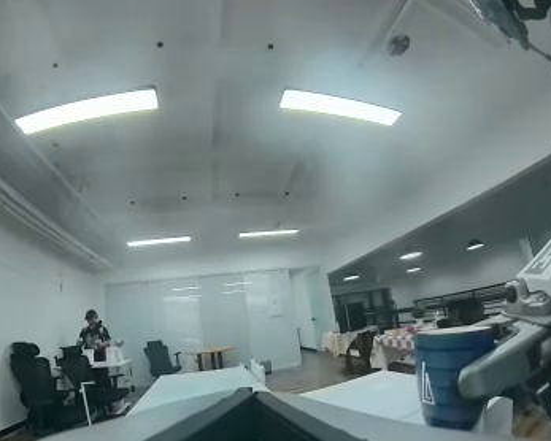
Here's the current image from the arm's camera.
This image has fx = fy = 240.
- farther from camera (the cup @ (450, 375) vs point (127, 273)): Point (127, 273)
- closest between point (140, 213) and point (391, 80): Point (391, 80)
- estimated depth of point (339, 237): 6.15 m
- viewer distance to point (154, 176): 4.05 m
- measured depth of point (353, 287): 5.74 m
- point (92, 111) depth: 1.61 m
